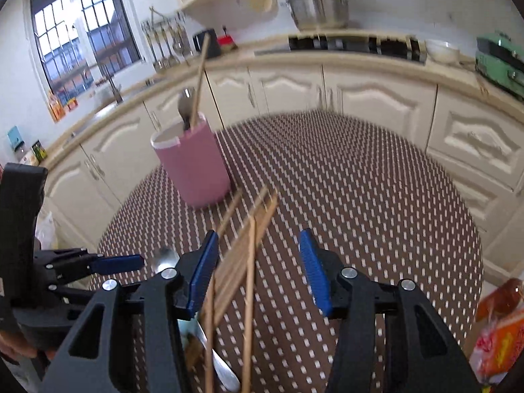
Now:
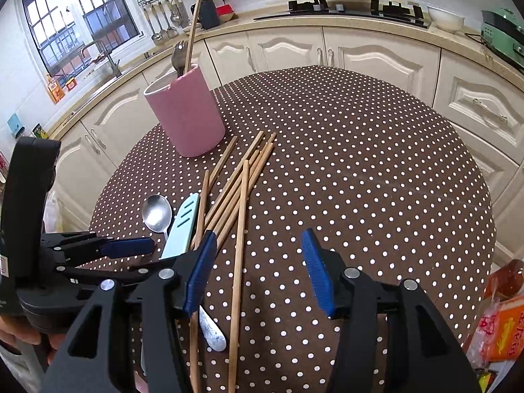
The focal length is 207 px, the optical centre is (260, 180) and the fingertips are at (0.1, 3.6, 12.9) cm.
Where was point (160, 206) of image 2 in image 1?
[170, 260]
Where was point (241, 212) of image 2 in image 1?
[249, 269]
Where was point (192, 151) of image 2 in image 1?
[197, 200]
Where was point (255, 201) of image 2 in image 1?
[263, 260]
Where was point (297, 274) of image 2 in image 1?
[303, 326]
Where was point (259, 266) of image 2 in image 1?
[268, 320]
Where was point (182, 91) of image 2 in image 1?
[190, 145]
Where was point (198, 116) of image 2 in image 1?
[206, 171]
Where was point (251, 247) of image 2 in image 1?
[259, 302]
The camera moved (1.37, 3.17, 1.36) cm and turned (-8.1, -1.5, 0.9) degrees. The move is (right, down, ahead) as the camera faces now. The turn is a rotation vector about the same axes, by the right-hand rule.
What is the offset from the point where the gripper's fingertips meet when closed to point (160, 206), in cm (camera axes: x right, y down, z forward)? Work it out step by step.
In image 1: (170, 260)
Lens distortion: too large to triangulate
Estimated depth ≈ 21.5 cm
Right of the camera ≈ -11.5 cm
Down from the camera ≈ 3.0 cm
From the fingertips = (right, down, depth) − fingertips = (-11.5, 3.0, 21.5) − (0.1, 3.6, 12.9) = (-11.6, -0.6, 8.6) cm
Would the fingertips close on that exact spot? no
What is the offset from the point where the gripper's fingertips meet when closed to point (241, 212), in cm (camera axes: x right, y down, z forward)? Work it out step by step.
In image 1: (249, 269)
Lens distortion: too large to triangulate
Estimated depth ≈ 18.7 cm
Right of the camera = (x − centre x) × depth / focal length = (241 − 260) × 18.7 / 207 = -1.7 cm
Down from the camera = (y − centre y) × depth / focal length = (212 − 180) × 18.7 / 207 = 2.9 cm
From the fingertips = (right, down, depth) − fingertips = (-1.7, 2.9, 18.7) − (0.1, 3.6, 12.9) = (-1.8, -0.7, 5.8) cm
Would the fingertips close on that exact spot? no
